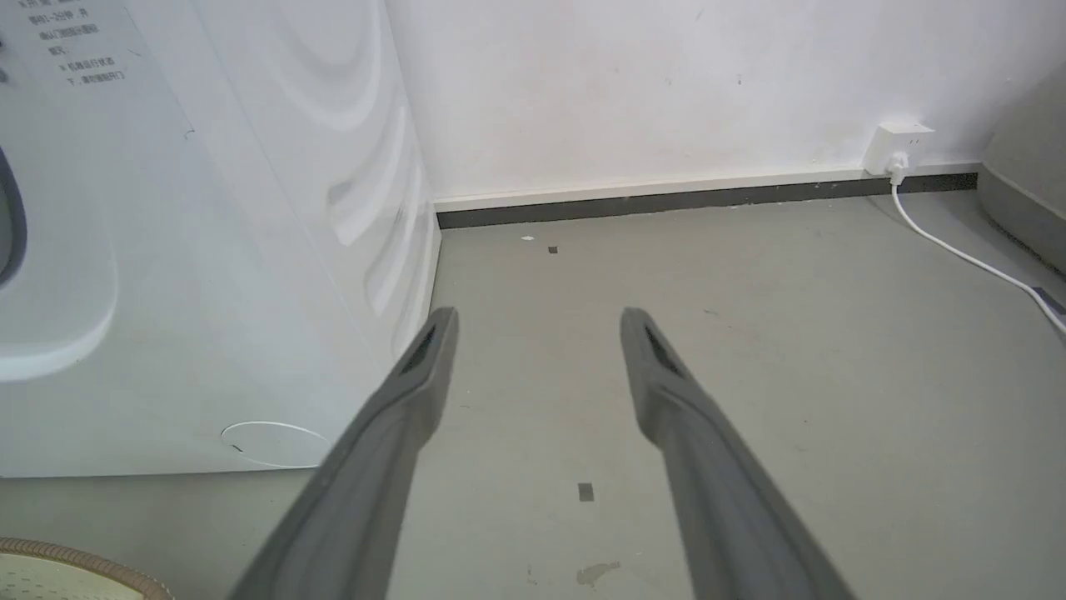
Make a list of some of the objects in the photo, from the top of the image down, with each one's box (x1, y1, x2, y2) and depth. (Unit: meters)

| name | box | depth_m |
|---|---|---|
| white washing machine | [0, 0, 440, 478] | 0.245 |
| white wall socket | [862, 122, 935, 176] | 0.754 |
| white power cord | [888, 152, 1066, 335] | 0.764 |

